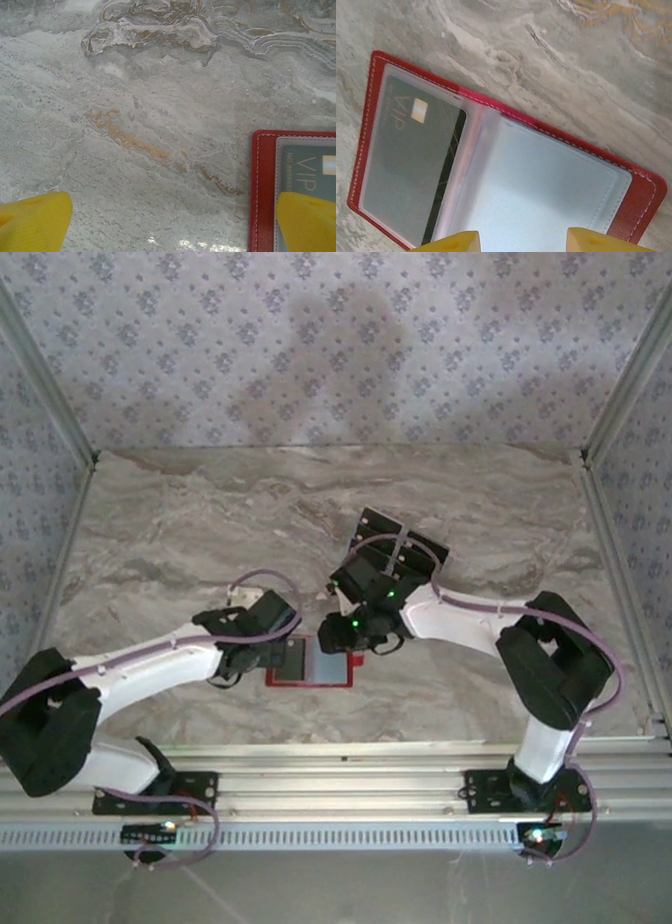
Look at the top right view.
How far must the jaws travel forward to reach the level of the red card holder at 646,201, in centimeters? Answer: 1.9 cm
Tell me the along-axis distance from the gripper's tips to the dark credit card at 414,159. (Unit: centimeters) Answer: 6.8 cm
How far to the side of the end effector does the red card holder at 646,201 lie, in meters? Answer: Right by 0.049 m
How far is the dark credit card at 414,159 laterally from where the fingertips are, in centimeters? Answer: Left by 6.2 cm
